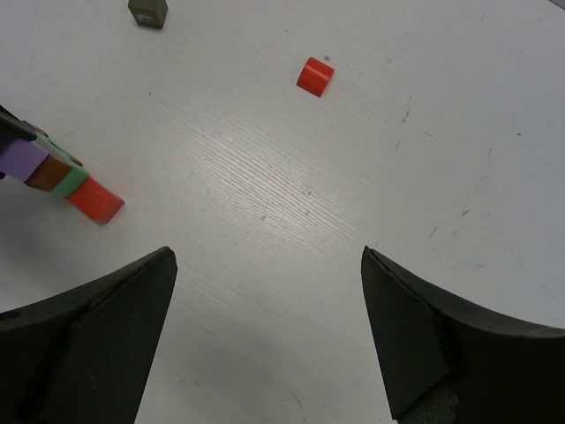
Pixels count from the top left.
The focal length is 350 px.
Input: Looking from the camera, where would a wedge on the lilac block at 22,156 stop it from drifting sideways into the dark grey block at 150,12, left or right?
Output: Right
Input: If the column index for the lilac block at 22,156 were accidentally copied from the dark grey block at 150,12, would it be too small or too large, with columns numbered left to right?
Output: Too large
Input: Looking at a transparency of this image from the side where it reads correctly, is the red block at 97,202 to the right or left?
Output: Left
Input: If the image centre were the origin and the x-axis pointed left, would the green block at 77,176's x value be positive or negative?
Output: Positive
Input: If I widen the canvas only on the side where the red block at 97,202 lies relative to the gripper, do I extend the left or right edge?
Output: Left
